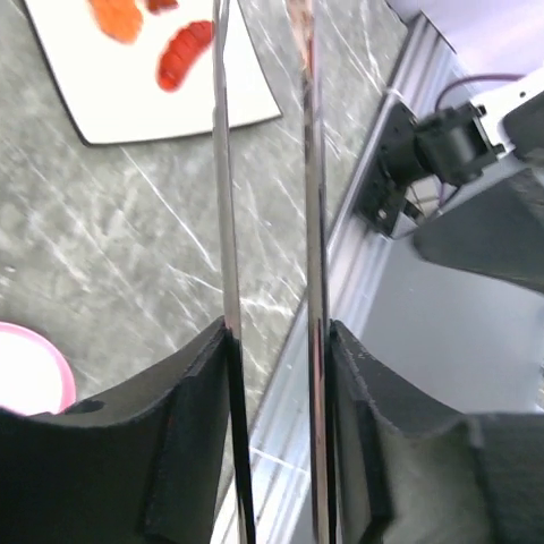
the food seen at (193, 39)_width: 2.9 cm
